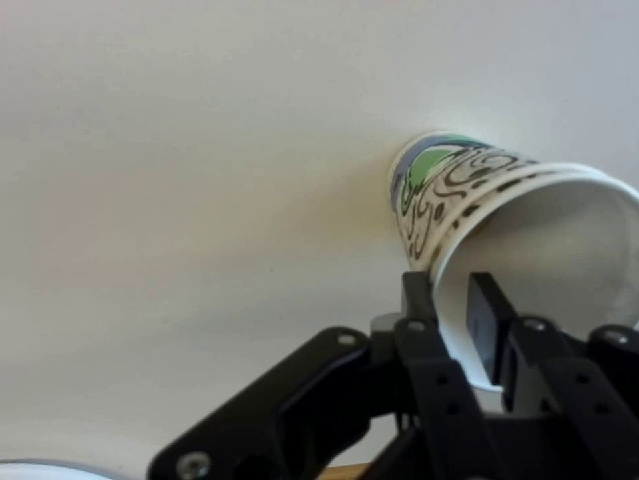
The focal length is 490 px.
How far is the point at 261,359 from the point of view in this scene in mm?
329

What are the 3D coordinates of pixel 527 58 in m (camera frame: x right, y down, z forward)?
(0.111, -0.097, 0.252)

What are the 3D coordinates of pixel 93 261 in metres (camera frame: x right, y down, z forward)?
(-0.130, 0.012, 0.295)

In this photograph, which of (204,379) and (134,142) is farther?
(204,379)

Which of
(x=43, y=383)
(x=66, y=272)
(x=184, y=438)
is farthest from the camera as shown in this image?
(x=43, y=383)

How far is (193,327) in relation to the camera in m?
0.32

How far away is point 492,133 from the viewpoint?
10.57 inches

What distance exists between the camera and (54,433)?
348mm

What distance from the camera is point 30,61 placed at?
9.81 inches

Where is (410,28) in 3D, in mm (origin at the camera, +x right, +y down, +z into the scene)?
(46, -107, 245)

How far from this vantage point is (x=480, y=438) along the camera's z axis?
7.7 centimetres

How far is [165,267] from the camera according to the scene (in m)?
0.30

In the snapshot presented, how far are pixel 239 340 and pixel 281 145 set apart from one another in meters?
0.13

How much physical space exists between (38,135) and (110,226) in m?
0.06

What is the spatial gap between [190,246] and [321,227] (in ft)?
0.25

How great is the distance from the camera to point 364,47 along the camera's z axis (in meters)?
0.25

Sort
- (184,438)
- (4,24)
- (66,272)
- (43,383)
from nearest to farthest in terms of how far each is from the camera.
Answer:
(184,438) < (4,24) < (66,272) < (43,383)

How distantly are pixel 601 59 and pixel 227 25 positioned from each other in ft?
0.65

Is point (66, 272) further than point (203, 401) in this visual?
No

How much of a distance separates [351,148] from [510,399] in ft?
0.58

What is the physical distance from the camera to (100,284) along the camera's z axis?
302 mm

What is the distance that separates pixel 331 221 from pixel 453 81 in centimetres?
10.3

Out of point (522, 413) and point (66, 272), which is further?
point (66, 272)
